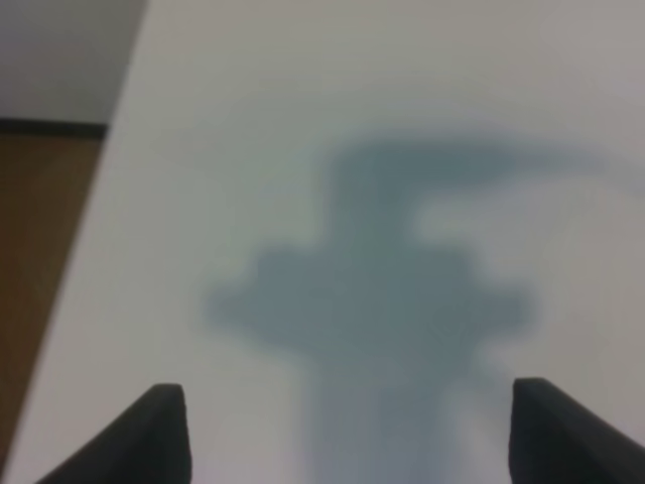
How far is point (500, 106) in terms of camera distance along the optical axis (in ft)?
1.200

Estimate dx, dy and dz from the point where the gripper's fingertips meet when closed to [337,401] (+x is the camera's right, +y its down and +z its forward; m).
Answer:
(0.001, 0.051, 0.194)

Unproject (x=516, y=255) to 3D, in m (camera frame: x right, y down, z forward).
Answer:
(0.102, 0.006, 0.333)

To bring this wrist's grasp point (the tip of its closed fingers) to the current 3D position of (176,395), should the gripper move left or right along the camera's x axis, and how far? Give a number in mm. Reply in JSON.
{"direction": "left", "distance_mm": 32}

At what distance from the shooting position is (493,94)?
369 millimetres

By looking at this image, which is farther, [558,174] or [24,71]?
[24,71]

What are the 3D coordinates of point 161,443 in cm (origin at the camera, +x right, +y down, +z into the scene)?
(-2.9, 3.4, 10.7)

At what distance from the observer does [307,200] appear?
0.358m

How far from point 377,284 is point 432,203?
5.8cm

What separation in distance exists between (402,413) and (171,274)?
0.495 feet

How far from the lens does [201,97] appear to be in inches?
15.37

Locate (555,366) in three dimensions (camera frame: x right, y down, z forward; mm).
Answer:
(115, 62, 312)

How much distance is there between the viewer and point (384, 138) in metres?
0.367

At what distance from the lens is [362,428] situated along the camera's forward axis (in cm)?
31.2

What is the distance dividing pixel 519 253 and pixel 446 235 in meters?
0.040

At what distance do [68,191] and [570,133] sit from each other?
1347mm

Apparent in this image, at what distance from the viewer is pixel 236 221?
1.178 ft

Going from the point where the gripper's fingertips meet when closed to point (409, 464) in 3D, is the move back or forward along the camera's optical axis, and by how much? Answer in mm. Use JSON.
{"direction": "forward", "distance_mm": 180}

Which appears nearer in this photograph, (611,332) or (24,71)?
(611,332)

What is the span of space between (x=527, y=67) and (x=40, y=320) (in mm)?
1265

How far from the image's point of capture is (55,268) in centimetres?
139.6

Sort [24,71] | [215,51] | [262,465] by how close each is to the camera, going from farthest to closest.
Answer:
[24,71], [215,51], [262,465]

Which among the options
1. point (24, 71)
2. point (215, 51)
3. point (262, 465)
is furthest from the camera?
point (24, 71)

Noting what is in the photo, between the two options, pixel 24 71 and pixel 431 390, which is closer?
pixel 431 390

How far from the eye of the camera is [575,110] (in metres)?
0.359

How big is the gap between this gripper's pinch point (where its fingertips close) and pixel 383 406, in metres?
0.199

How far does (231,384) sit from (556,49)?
27.5 cm
